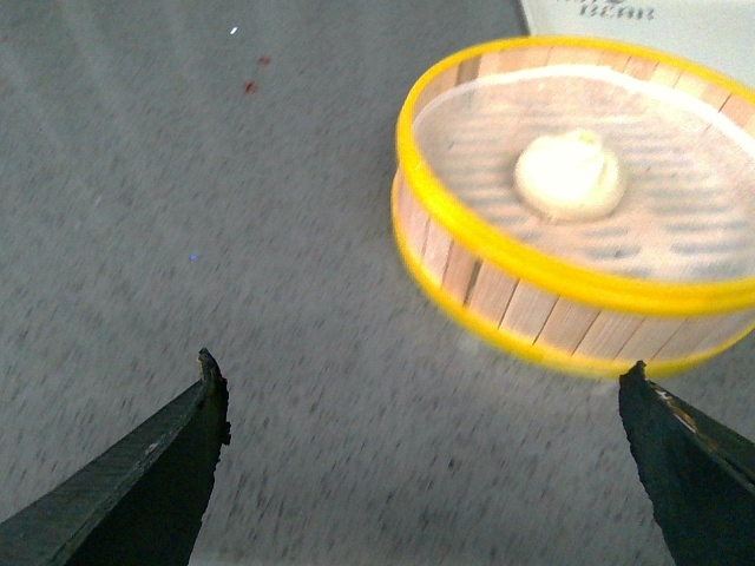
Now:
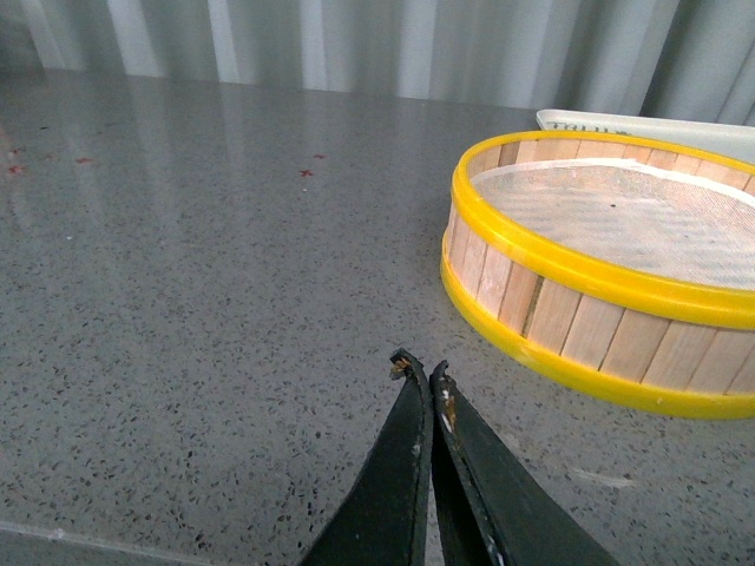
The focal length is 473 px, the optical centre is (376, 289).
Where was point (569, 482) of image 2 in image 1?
[493, 456]
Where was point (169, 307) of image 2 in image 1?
[113, 283]
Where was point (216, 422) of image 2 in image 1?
hidden
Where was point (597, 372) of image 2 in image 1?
[532, 344]
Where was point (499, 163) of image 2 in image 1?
[457, 82]
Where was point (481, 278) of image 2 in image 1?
[425, 246]
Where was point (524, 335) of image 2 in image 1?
[465, 306]
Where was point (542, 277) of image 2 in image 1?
[480, 259]
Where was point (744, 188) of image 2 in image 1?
[722, 107]
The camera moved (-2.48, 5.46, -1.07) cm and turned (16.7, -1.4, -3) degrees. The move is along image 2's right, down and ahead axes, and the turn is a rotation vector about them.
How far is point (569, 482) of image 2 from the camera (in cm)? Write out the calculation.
Same point in image 1: (493, 456)
Lens distortion: small
Without the rotation = (493, 456) rotated by (-16.7, 1.4, 3) degrees = (512, 644)
Shift in y = 644 - 482 = 162 px
Pixels from centre = 644 - 289 = 355 px
Depth = (focal length · move down - pixels from centre · move ahead) / shift = (473 · 5.46 - 355 · (-1.07)) / 162 = (2582.58 - (-379.85)) / 162 = 2962.43 / 162 = 18.3 cm
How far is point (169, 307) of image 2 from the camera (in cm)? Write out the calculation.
Same point in image 1: (113, 283)
Lens distortion: small
Without the rotation = (113, 283) rotated by (-16.7, 1.4, 3) degrees = (116, 409)
Shift in y = 409 - 307 = 102 px
Pixels from centre = 409 - 289 = 120 px
Depth = (focal length · move down - pixels from centre · move ahead) / shift = (473 · 5.46 - 120 · (-1.07)) / 102 = (2582.58 - (-128.4)) / 102 = 2710.98 / 102 = 26.6 cm
